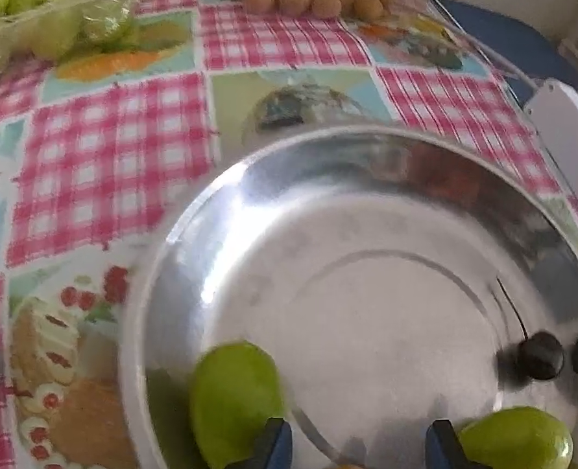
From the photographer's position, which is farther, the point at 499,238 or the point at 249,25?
the point at 249,25

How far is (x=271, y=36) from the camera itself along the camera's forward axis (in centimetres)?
28.3

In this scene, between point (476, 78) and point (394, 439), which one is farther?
point (476, 78)

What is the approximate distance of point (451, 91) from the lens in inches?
11.10

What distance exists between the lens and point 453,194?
20.6cm

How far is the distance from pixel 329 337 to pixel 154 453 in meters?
0.091

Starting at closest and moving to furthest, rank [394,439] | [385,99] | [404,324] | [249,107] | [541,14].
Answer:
[394,439]
[404,324]
[249,107]
[385,99]
[541,14]

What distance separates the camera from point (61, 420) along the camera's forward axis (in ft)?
0.449

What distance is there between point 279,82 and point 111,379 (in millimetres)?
203

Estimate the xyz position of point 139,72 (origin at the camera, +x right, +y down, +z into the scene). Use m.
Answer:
(-0.105, -0.116, 0.248)

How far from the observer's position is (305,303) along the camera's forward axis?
0.580 feet

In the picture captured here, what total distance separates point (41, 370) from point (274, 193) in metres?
0.135

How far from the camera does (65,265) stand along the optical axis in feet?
0.568

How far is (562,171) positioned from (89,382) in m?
0.341

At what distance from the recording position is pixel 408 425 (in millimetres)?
152

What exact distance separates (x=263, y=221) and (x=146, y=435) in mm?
108

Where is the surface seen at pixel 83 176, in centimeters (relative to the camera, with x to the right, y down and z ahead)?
(-11.5, -3.8, 20.2)

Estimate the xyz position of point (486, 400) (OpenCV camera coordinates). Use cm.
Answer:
(9.3, 7.7, 16.0)

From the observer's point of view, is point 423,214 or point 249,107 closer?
point 423,214

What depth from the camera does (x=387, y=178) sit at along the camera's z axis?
0.207 m

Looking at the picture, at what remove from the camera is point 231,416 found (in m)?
0.121

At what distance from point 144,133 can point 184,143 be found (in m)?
0.027

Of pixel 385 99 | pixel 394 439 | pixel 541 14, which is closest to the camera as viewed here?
pixel 394 439
